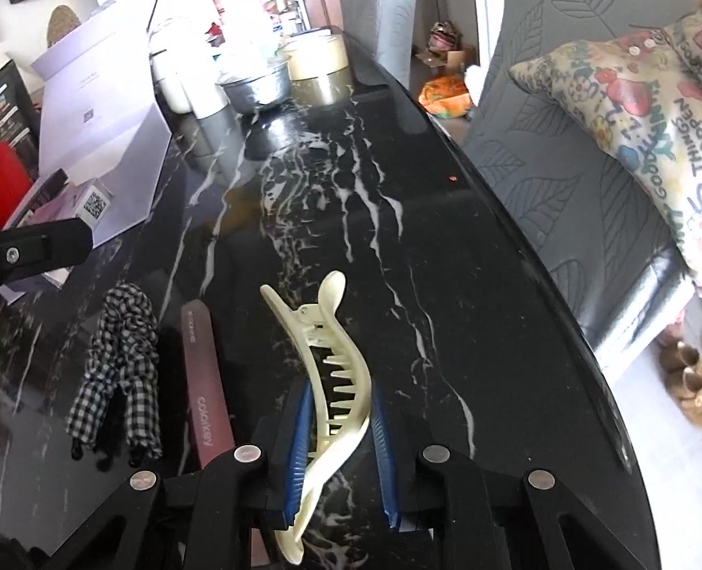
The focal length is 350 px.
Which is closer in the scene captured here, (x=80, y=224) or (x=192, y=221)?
(x=80, y=224)

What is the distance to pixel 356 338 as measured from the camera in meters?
0.154

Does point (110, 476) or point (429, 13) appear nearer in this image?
point (110, 476)

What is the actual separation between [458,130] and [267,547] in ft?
6.307

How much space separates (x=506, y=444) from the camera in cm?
11.2

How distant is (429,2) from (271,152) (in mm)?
2993

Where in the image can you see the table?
[462,259]

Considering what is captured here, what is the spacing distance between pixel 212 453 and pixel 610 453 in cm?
15.7

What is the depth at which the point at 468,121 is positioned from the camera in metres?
1.718

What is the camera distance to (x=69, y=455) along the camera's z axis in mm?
132

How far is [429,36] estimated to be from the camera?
85.17 inches

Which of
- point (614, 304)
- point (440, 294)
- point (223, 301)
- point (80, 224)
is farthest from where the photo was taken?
point (614, 304)

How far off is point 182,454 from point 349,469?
7.6 cm

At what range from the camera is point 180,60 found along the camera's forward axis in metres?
0.356

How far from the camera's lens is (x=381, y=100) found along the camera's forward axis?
0.329 metres

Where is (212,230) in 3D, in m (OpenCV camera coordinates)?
(-0.097, -0.039, 0.231)

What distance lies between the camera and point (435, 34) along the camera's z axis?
77.30 inches

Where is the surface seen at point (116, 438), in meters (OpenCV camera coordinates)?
(-0.121, 0.079, 0.138)
